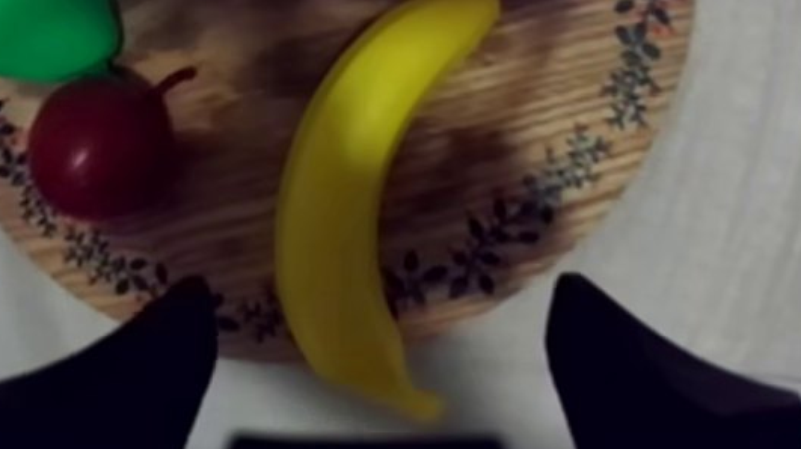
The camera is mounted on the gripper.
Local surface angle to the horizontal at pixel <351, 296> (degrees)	13
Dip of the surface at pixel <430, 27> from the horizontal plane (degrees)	18
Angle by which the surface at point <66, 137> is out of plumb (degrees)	71
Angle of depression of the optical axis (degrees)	73
